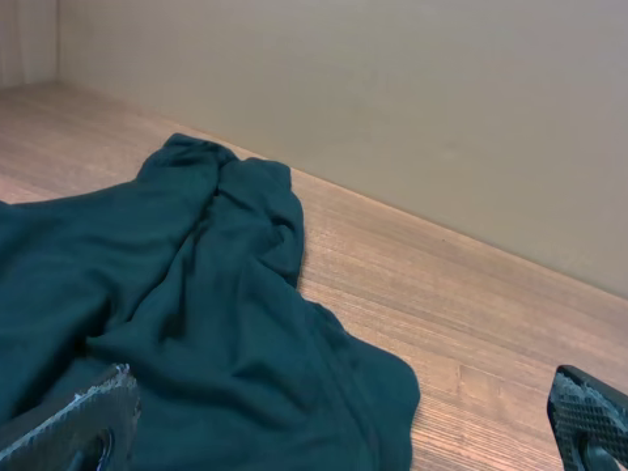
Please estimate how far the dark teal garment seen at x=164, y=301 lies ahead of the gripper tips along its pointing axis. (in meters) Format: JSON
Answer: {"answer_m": 0.170}
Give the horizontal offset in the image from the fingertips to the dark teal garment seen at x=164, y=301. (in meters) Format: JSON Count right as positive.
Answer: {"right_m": -0.125}
